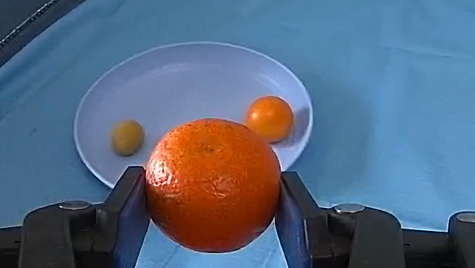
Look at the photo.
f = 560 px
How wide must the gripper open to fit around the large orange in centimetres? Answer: ~3.0 cm
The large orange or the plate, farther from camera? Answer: the plate
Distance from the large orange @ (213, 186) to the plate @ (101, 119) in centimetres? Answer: ~37.3 cm
